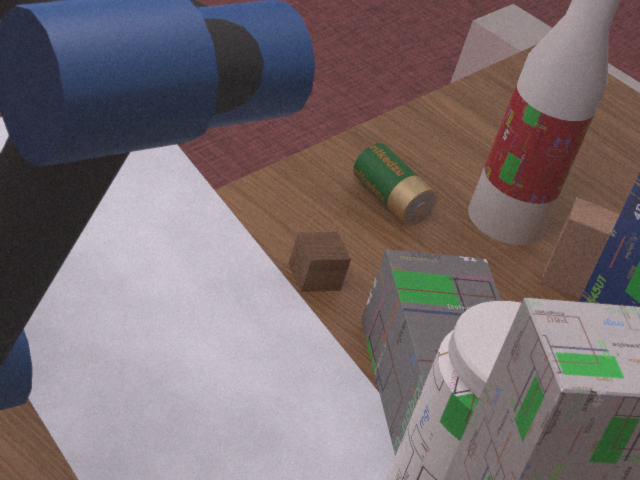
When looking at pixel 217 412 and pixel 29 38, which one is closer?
pixel 29 38

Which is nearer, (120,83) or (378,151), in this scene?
(120,83)

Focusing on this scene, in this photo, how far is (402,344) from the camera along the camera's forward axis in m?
0.928

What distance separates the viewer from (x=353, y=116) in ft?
9.233

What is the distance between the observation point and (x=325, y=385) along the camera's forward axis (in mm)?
956

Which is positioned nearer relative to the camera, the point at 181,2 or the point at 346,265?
the point at 181,2

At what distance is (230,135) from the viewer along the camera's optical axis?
2.664m

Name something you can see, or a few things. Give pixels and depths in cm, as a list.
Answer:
- battery (395, 184): 110.2 cm

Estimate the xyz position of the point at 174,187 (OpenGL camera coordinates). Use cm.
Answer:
(-10.4, 3.8, -107.8)

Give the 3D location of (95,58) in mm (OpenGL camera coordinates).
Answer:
(-71, 57, -473)

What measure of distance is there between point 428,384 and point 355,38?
90.23 inches

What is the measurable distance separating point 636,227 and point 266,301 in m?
0.249

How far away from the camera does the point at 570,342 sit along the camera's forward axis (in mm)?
537

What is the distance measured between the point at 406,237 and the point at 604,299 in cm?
19.1

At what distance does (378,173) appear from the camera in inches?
43.79

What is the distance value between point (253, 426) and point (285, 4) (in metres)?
0.331

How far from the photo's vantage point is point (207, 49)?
0.496 meters

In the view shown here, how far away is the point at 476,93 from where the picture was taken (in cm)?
129.0
